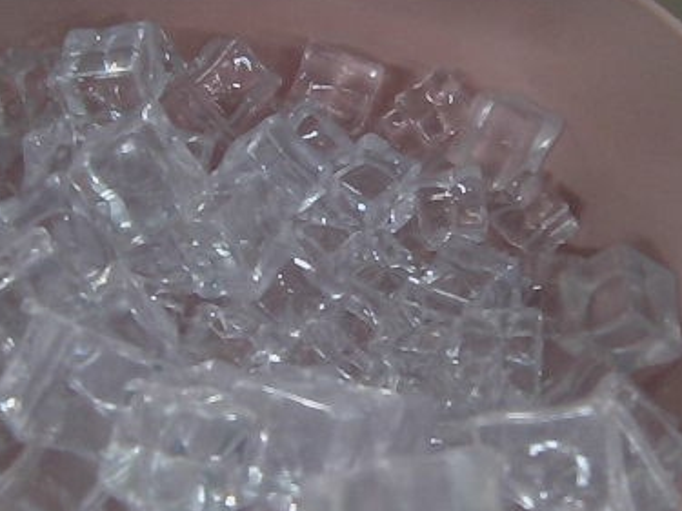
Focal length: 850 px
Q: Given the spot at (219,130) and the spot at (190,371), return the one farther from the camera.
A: I think the spot at (219,130).
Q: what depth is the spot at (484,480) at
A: Its depth is about 15.7 centimeters.
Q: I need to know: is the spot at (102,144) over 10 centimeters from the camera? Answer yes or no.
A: yes
